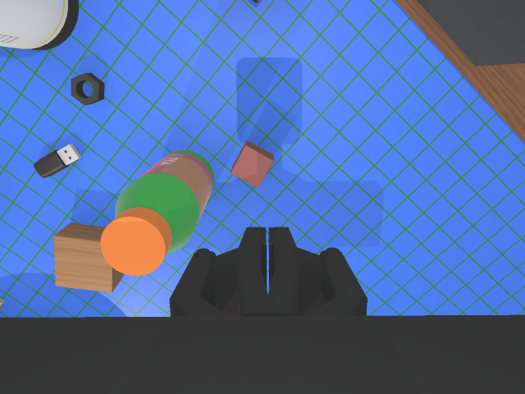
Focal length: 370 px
Query: At what distance from the camera does the block near x=83, y=259 appear?
Result: I'd estimate 28.4 centimeters.
Query: Is the plug near x=57, y=161 on the left or right of the gripper as seen in the photo?
Result: Left, judging by the image.
Query: Quick check: fingertips to the bottle near x=157, y=213, along the approach axis, how far?
Result: 2.5 centimeters in the pointing direction.
